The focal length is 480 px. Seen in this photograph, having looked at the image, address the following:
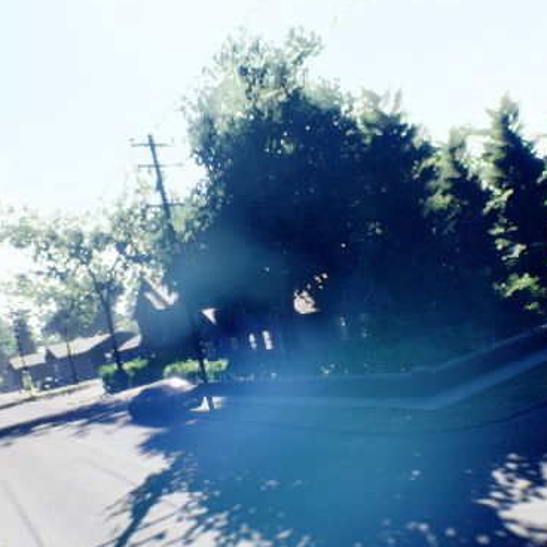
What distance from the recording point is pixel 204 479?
36.1 feet

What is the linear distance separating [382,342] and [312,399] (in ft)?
11.1

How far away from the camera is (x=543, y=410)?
11.8m

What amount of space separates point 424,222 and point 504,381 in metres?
6.08

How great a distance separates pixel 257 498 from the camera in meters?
9.17

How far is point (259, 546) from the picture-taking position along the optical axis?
713 centimetres

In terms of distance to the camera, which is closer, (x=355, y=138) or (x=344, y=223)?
(x=355, y=138)

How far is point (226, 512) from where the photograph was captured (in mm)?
8748

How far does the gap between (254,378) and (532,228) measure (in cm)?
1427

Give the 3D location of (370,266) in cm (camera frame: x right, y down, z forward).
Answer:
(362, -12, 1926)

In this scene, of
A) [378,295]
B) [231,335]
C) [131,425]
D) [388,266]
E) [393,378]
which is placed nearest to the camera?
[393,378]

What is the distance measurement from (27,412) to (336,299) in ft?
91.4

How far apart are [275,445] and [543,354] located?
10962mm

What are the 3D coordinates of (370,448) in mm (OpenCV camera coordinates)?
(2251, 4166, 11177)

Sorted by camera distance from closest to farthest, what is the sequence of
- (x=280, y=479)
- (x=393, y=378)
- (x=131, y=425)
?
(x=280, y=479) → (x=393, y=378) → (x=131, y=425)

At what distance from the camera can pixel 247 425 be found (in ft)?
53.1

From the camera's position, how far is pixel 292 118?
63.0ft

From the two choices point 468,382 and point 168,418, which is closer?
point 468,382

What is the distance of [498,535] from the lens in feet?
21.2

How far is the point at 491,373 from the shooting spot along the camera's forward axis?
16641 mm

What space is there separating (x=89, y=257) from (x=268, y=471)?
121 feet

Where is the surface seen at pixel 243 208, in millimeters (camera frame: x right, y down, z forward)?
(-1444, -2659, 21052)

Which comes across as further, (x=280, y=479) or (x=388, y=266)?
(x=388, y=266)
